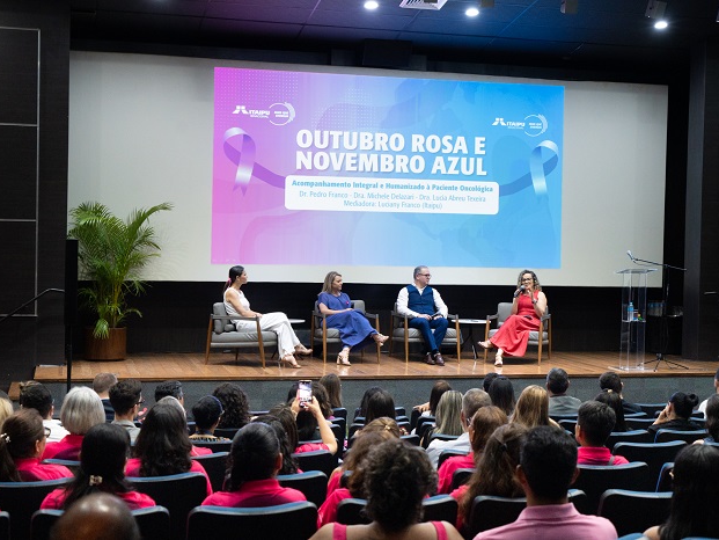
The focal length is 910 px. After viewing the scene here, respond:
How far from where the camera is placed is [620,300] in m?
11.3

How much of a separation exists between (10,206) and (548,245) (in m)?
5.84

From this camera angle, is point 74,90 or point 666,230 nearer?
point 74,90

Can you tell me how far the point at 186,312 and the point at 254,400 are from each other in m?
2.43

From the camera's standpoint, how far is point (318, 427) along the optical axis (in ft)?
14.5

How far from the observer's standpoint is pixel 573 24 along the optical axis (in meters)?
9.42

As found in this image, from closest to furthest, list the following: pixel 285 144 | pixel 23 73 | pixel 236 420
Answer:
pixel 236 420 → pixel 23 73 → pixel 285 144

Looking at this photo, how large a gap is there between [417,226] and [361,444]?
23.7 ft

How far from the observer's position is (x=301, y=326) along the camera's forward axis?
10.4 m

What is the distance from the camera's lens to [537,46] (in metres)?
10.3

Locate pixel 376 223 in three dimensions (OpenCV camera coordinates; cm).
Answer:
(19, -52, 1017)

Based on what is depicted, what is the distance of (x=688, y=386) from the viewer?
904 centimetres

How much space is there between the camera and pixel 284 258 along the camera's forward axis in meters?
9.97

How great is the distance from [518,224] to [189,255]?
3746 millimetres

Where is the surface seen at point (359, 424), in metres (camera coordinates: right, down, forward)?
(0.00, 0.83, 4.89)

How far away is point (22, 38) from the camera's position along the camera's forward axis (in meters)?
8.46

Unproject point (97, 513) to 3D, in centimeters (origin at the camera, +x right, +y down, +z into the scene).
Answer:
(-36, 34, 126)

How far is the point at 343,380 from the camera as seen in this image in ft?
27.0

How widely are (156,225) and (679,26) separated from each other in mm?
5887

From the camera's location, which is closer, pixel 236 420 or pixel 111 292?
pixel 236 420

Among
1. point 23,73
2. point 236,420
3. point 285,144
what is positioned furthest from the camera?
point 285,144

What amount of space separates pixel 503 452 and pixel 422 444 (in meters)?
1.94

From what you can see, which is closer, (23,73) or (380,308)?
(23,73)
